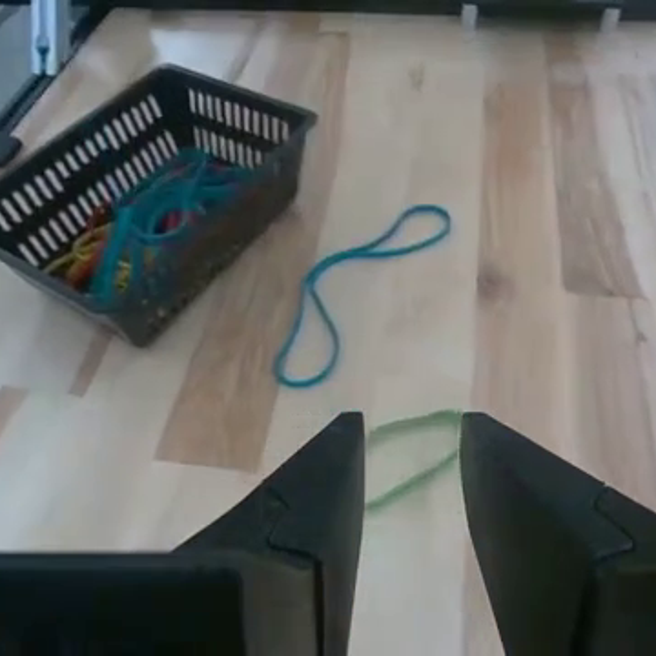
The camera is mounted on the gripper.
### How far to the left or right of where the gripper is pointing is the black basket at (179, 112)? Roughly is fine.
12 centimeters to the left

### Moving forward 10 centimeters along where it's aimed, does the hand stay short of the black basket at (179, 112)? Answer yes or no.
Yes

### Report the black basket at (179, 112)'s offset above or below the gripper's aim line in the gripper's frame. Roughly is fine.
6 centimeters up

